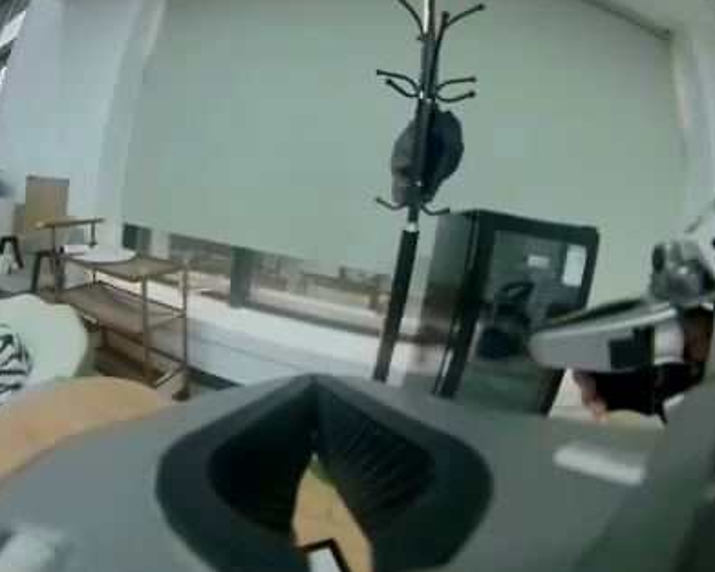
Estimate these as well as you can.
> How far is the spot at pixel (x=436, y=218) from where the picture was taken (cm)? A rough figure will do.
Around 119 cm
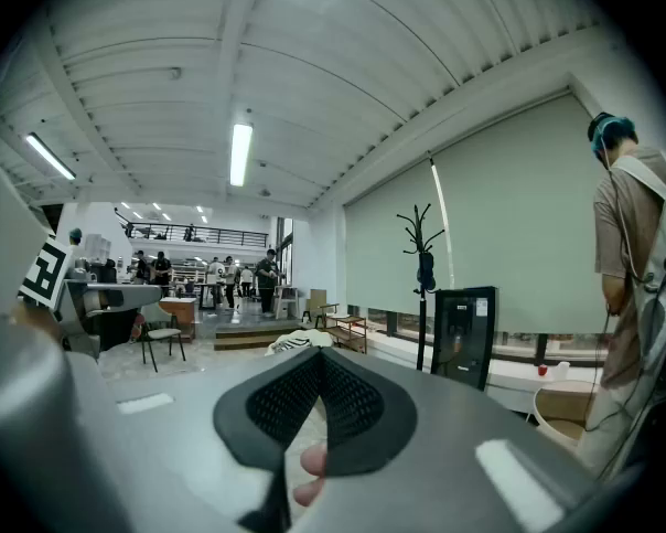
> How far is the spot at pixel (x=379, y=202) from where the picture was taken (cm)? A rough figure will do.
Around 216 cm
